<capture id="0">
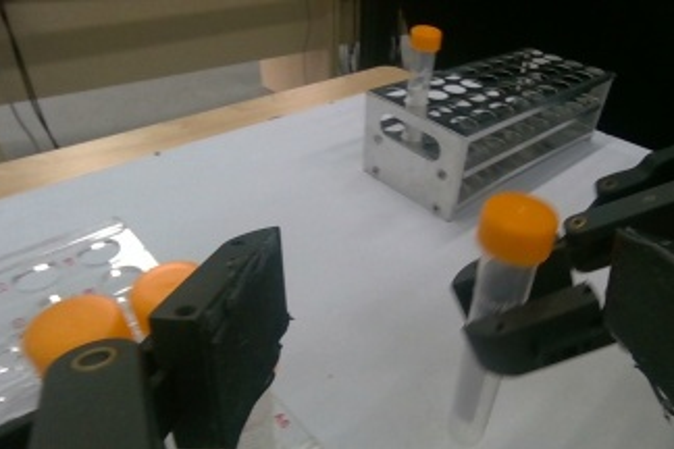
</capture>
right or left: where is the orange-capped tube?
left

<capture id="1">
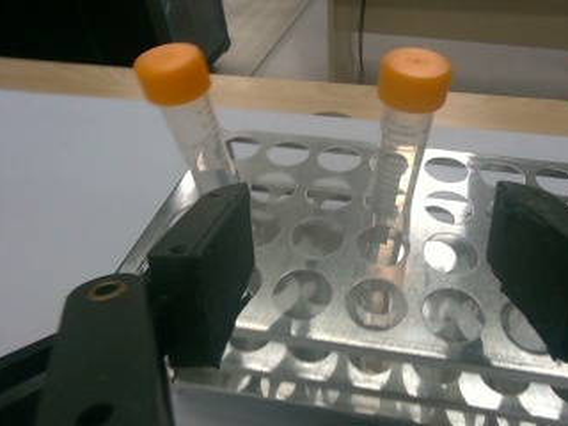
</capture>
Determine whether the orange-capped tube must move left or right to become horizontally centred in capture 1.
right

